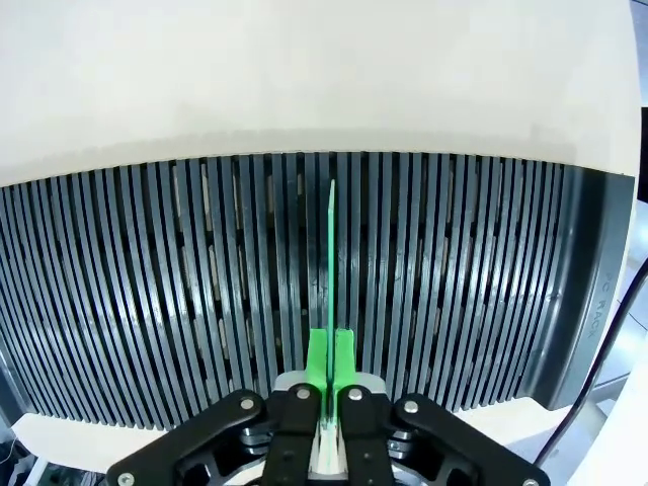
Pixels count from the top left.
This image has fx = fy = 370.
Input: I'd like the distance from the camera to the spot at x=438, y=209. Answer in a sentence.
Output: The spot at x=438, y=209 lies at roughly 18.6 cm from the camera.
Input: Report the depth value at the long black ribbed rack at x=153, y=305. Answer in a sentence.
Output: The estimated depth of the long black ribbed rack at x=153, y=305 from the camera is 18.6 cm.
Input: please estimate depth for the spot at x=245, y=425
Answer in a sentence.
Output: The spot at x=245, y=425 is at a depth of 9.1 cm.
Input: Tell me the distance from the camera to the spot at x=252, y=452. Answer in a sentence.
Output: The picture puts the spot at x=252, y=452 at a depth of 9.6 cm.
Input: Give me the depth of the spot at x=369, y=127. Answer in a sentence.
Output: The picture puts the spot at x=369, y=127 at a depth of 18.9 cm.
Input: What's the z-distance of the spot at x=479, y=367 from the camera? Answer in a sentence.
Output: Measured from the camera, the spot at x=479, y=367 is 22.2 cm away.
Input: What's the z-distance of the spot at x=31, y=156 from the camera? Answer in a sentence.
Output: From where the picture was taken, the spot at x=31, y=156 is about 17.0 cm away.
